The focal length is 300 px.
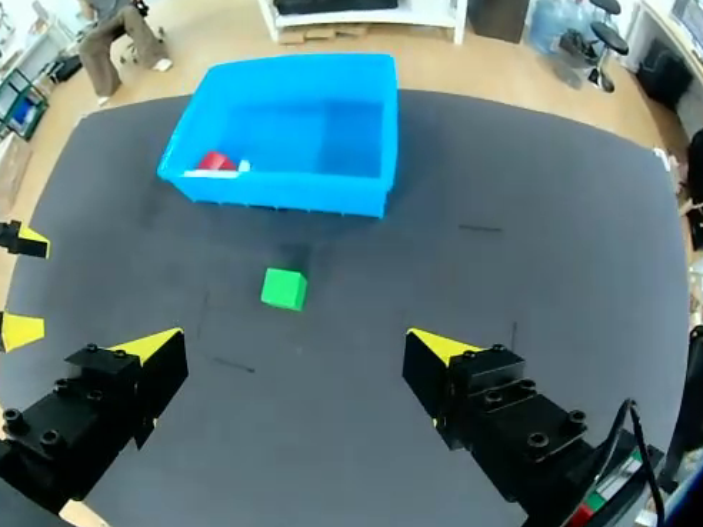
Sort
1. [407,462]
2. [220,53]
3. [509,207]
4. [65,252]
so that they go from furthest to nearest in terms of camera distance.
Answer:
[220,53], [65,252], [509,207], [407,462]

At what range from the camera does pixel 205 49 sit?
1.476 meters

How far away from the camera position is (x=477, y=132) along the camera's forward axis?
311 millimetres

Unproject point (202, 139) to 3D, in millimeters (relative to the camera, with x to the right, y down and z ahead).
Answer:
(-169, -142, 295)

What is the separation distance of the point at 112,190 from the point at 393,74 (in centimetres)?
40.8

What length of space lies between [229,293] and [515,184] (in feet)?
1.056

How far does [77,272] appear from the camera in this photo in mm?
294

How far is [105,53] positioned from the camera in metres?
1.202

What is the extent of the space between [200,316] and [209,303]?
0.017 m

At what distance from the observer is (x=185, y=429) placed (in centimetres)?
24.4

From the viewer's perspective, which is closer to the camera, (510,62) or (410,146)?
(410,146)

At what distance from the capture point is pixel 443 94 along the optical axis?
330 millimetres

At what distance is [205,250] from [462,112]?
34.3 cm

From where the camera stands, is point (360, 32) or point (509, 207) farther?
point (360, 32)

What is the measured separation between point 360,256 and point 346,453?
184mm

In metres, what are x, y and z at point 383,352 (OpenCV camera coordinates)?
(0.029, 0.078, 0.257)

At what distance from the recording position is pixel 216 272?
290 mm

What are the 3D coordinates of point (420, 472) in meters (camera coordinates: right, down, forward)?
(0.070, 0.190, 0.222)

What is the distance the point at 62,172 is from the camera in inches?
14.19

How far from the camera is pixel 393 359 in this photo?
0.836 feet

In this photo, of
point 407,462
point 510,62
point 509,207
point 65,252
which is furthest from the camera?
point 510,62

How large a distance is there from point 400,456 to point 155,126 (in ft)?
1.749

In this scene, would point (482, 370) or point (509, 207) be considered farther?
point (509, 207)
